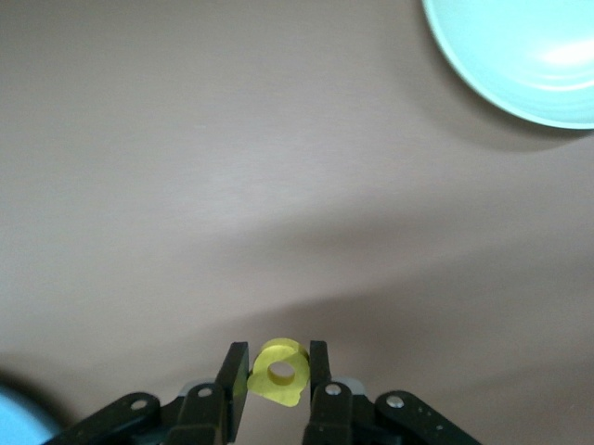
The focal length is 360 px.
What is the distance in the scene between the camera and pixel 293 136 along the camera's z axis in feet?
0.798

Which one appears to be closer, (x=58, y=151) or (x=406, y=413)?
(x=406, y=413)

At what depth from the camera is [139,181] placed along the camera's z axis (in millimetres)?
248

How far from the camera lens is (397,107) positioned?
240mm

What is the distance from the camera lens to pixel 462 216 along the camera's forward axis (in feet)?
0.802

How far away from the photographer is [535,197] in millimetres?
242

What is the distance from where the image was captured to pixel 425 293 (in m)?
0.249

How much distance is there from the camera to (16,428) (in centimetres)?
25.0

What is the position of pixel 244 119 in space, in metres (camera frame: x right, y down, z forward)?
(-0.038, -0.073, 0.243)

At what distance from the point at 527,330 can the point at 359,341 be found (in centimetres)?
11.7

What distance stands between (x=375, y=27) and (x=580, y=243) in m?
0.202

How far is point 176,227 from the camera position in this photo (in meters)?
0.249

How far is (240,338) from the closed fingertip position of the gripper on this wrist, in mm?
97

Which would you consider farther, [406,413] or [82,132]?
[82,132]

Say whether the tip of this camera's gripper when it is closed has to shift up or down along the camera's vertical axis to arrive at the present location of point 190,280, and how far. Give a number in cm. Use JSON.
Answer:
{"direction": "up", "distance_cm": 2.4}

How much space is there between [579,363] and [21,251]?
1.314 feet

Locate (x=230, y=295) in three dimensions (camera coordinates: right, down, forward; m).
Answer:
(-0.048, 0.048, 0.252)

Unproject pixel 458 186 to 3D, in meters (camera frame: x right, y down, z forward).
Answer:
(0.107, -0.027, 0.243)

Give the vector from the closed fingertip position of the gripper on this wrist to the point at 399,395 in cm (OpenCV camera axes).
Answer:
(4.1, -1.0, -5.4)

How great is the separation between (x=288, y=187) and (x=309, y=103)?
5.8cm

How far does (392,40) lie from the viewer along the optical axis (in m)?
0.238

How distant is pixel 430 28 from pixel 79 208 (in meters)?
0.269

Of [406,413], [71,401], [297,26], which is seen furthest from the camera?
[71,401]

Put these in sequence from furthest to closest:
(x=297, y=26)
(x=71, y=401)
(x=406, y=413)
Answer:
(x=71, y=401) → (x=297, y=26) → (x=406, y=413)

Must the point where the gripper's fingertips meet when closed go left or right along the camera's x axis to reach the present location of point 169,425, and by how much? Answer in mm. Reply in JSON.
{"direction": "left", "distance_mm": 29}

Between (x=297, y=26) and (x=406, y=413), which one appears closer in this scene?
(x=406, y=413)

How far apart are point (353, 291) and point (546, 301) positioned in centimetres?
13.4
